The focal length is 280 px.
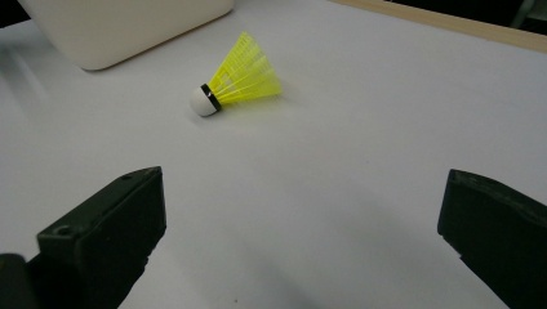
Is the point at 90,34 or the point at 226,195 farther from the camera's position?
the point at 90,34

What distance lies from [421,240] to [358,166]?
0.07 m

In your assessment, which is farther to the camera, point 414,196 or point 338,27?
point 338,27

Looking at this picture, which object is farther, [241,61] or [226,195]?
[241,61]

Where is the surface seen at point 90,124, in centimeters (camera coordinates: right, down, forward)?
(-18.2, -3.0, 27.8)

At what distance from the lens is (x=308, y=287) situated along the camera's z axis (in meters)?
0.16

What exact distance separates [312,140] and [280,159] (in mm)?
32

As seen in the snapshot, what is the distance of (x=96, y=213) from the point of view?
62 mm

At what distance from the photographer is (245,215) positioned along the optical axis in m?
0.19

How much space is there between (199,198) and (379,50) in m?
0.26

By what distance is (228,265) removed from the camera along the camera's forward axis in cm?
17.0

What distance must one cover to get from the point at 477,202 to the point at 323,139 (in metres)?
0.16

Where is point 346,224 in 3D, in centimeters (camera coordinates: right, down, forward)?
(4.7, 4.5, 18.0)

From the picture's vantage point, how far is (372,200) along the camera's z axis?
189mm

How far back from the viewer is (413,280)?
0.15 meters

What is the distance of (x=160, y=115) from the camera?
0.28 metres

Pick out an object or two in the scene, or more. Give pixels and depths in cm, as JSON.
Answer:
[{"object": "shuttlecock", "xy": [238, 77], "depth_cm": 24.5}]

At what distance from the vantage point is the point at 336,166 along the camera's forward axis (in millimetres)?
212
